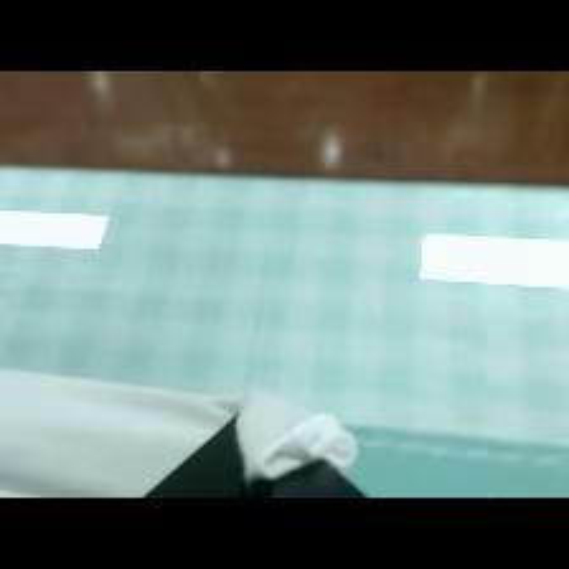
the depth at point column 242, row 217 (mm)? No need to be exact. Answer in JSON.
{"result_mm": 806}
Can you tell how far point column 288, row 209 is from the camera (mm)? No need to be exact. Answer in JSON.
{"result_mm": 805}
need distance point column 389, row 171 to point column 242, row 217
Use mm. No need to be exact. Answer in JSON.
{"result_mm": 217}
